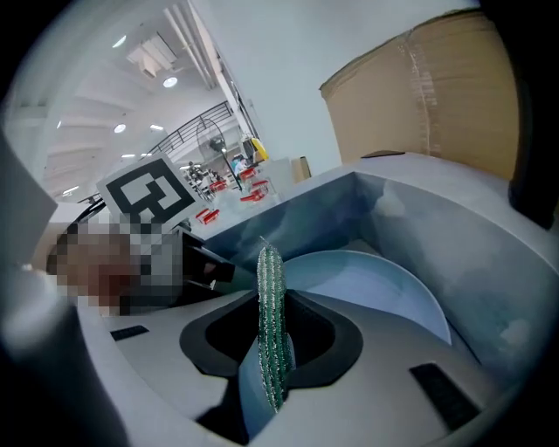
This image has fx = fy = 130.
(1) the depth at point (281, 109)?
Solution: Estimated at 62.8 centimeters.
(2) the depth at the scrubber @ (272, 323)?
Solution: Estimated at 8.4 centimeters.
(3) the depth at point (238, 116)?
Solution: Estimated at 364.8 centimeters.
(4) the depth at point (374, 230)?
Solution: Estimated at 18.0 centimeters.
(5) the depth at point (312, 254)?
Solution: Estimated at 19.3 centimeters.
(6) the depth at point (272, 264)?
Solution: Estimated at 10.4 centimeters.
